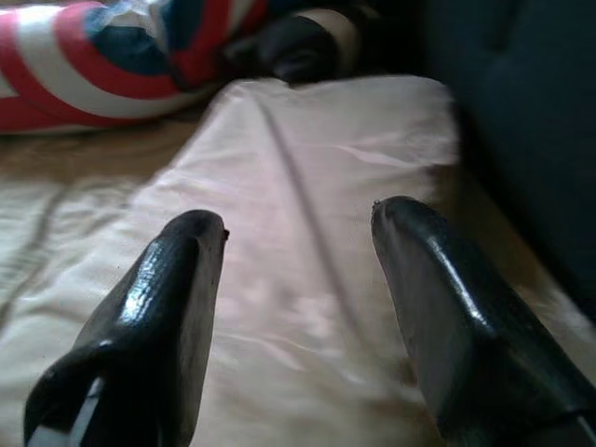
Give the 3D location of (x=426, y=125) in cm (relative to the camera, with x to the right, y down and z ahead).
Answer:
(15.9, -11.5, 44.7)

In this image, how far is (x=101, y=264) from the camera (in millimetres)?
356

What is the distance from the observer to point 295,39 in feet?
1.882

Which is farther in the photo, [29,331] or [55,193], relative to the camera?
[55,193]

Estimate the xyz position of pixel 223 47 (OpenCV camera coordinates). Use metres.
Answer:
(-0.120, -0.296, 0.632)

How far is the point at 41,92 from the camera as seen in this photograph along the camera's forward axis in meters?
0.618

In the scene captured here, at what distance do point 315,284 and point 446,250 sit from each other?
23.4 cm

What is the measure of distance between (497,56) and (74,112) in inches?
26.20

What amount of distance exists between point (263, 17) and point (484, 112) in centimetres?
38.6

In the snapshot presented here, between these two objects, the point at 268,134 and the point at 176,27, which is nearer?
the point at 268,134

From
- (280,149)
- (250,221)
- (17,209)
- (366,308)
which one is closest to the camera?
(366,308)

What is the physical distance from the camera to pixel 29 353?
29.3cm

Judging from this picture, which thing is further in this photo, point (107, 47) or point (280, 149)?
point (107, 47)

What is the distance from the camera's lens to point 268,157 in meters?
0.445

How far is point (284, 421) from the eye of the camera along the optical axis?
22.5 cm

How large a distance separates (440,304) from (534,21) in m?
0.470

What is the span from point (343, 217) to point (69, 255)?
0.394 meters

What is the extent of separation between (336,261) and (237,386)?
0.124m

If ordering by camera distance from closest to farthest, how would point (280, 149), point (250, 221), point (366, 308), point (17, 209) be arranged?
point (366, 308) → point (250, 221) → point (280, 149) → point (17, 209)

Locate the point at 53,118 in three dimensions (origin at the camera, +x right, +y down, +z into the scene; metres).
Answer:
(-0.425, -0.182, 0.660)

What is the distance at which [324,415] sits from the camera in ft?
0.734

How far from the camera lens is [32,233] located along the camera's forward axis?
55.2cm

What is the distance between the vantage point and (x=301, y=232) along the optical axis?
343 mm
